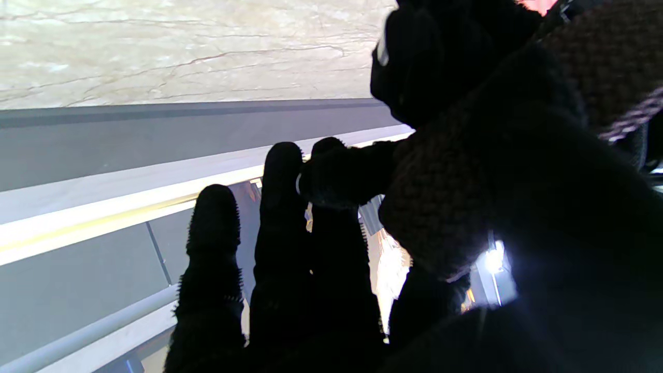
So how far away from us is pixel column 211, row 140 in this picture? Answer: 446 millimeters
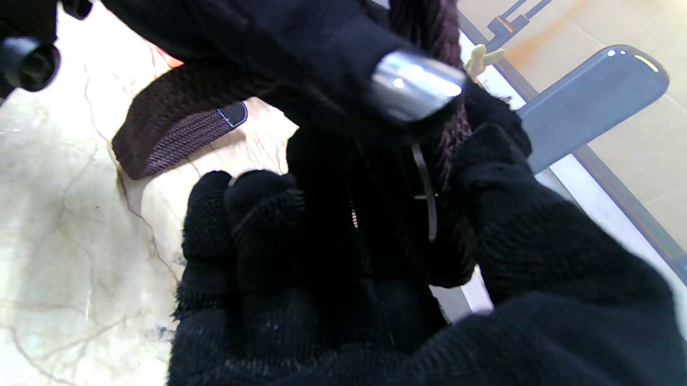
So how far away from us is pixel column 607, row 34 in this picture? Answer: 333 millimeters
